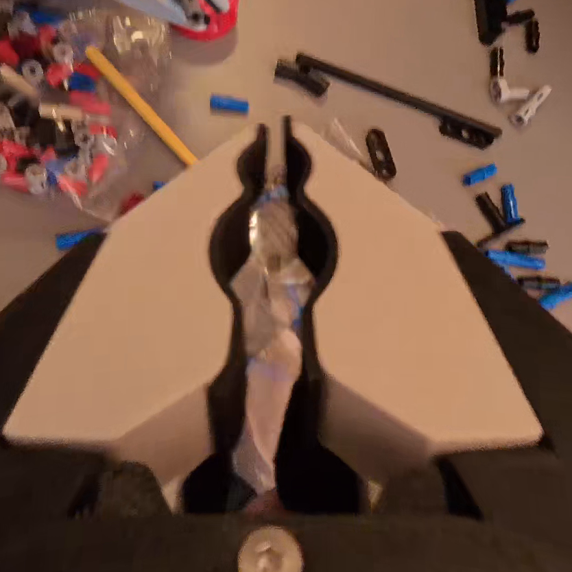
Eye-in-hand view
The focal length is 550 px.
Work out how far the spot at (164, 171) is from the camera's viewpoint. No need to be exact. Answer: 21 cm
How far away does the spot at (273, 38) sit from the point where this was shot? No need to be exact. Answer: 23 cm
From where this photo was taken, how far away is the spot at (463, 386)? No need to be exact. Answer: 7 cm
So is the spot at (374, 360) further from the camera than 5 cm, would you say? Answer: yes
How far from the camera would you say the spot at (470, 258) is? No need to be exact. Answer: 9 cm
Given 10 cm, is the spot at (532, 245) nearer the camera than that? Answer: no
